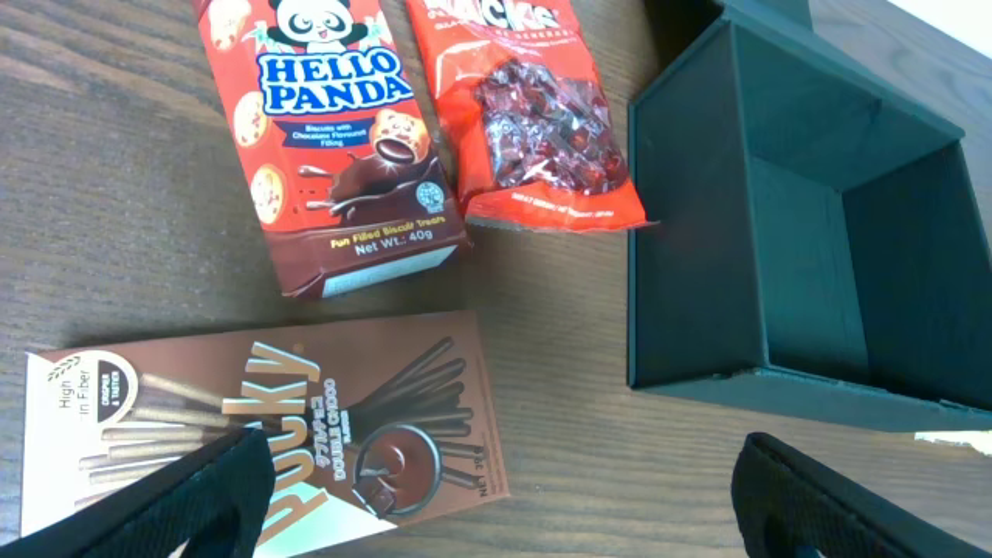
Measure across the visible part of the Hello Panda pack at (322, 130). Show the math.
True size ~ 7.2 cm
Opposite edges: (240, 156), (415, 102)
Size in pixels = sqrt((415 - 240)**2 + (156 - 102)**2) = 183 px
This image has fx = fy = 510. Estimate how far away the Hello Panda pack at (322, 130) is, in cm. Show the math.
Depth = focal length * true size / size in pixels = 510 * 7.2 / 183 = 20.1 cm
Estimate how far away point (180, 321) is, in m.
0.189
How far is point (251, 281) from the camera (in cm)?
20.3
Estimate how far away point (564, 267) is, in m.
0.266
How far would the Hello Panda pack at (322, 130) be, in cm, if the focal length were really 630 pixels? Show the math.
Depth = focal length * true size / size in pixels = 630 * 7.2 / 183 = 24.8 cm
